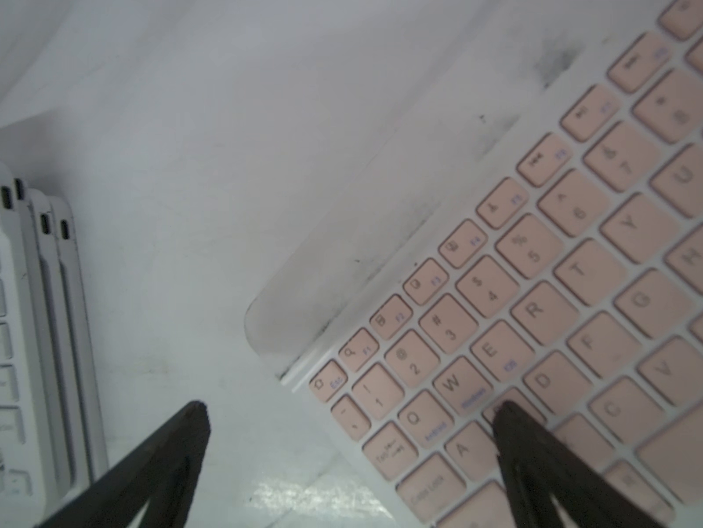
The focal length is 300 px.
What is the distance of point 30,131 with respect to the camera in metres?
0.14

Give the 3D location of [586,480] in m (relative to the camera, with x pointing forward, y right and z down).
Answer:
(0.066, 0.051, 0.044)

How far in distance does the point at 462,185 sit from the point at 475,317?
0.04 meters

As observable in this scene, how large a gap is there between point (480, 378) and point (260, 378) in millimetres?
85

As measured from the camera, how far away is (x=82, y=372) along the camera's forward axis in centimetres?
14.1

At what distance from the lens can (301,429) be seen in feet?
0.40

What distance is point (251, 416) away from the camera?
12.6 cm

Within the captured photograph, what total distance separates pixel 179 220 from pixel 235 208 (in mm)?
28

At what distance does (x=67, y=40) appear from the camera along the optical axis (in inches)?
5.33

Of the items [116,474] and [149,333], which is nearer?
[116,474]

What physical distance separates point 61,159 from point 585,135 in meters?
0.22

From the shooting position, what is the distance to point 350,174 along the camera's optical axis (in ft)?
0.36

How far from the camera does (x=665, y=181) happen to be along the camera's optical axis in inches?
3.22

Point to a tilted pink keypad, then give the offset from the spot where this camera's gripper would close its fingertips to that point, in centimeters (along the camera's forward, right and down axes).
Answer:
(576,273), offset (-0.6, 6.9, -4.5)

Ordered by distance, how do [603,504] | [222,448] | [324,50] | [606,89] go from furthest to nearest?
[222,448]
[324,50]
[606,89]
[603,504]

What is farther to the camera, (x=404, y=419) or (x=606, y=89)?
(x=404, y=419)

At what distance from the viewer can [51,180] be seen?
0.14m

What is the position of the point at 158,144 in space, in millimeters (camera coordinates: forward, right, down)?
(127, -85, -49)
